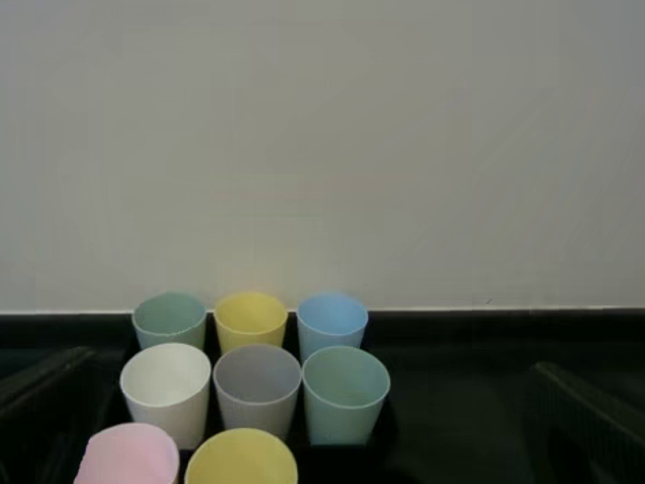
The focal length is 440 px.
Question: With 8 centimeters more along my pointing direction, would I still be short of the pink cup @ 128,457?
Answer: Yes

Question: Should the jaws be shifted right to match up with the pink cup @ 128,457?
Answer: No

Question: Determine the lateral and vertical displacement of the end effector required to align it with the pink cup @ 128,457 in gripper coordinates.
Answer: Left: 12.2 centimeters, down: 19.9 centimeters

